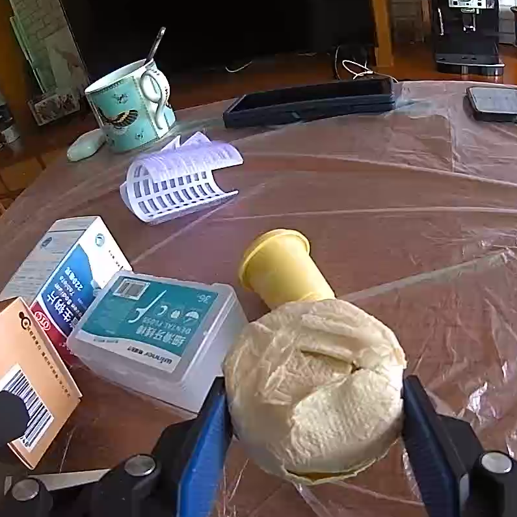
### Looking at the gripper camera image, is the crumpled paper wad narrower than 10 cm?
yep

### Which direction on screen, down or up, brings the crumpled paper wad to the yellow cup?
up

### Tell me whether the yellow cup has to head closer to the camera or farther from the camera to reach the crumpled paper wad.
closer

